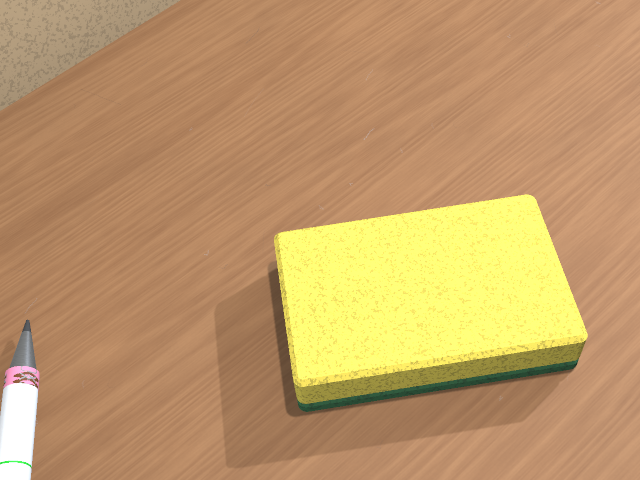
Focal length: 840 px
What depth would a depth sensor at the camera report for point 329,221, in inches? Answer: It's about 14.8 in away.
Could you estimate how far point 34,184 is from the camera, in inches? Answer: Point 34,184 sits about 15.7 in away.
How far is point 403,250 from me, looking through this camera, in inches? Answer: Estimated at 13.1 in.
